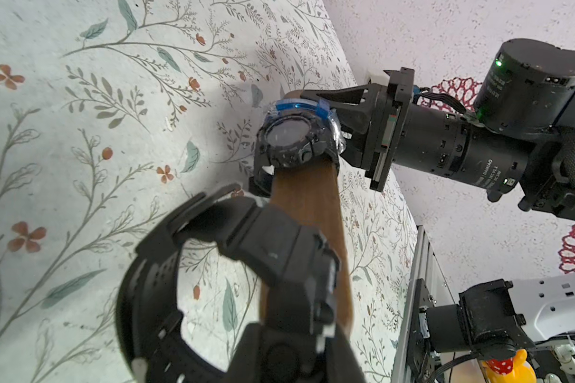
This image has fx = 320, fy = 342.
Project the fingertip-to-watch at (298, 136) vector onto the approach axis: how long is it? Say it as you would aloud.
Thirteen centimetres.
